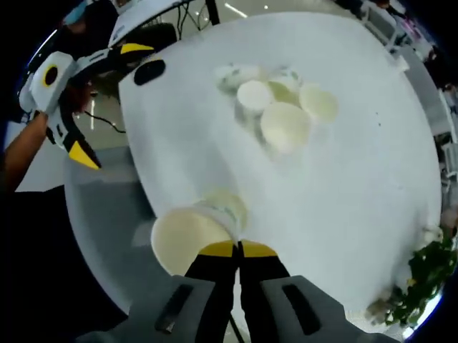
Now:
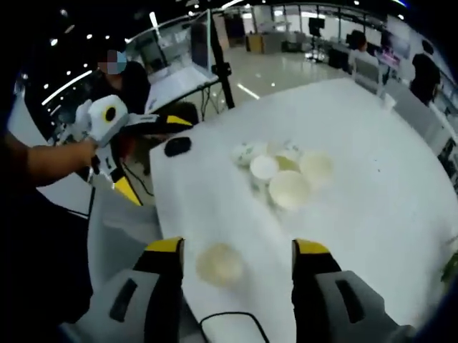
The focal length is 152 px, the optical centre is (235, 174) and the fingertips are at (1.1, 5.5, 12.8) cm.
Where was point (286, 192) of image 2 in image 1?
[280, 128]
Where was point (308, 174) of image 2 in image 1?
[308, 109]
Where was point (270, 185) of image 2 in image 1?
[261, 117]
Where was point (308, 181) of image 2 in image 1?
[307, 119]
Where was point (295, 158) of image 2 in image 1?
[294, 88]
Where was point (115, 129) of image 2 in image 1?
[61, 87]
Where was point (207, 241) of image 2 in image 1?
[184, 180]
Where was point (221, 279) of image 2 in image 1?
[202, 232]
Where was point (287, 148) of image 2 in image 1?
[284, 74]
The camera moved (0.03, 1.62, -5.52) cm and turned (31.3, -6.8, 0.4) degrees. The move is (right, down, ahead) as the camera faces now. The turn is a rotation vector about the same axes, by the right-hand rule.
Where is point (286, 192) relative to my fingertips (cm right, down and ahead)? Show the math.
Same point in image 1: (280, 128)
Lens distortion: too large to triangulate
Depth by eye ≈ 25.4 cm
Right of the camera ≈ 8.8 cm
Down from the camera ≈ 3.2 cm
Offset = (right, down, depth) - fingertips = (8.8, 3.2, 25.4) - (1.1, 5.5, 12.8) = (7.7, -2.3, 12.6) cm
Between the fingers? no
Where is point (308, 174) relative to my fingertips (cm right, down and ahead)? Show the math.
Same point in image 1: (308, 109)
Lens distortion: too large to triangulate
Depth by eye ≈ 26.3 cm
Right of the camera ≈ 13.6 cm
Down from the camera ≈ 0.0 cm
Offset = (right, down, depth) - fingertips = (13.6, 0.0, 26.3) - (1.1, 5.5, 12.8) = (12.5, -5.5, 13.5) cm
Between the fingers? no
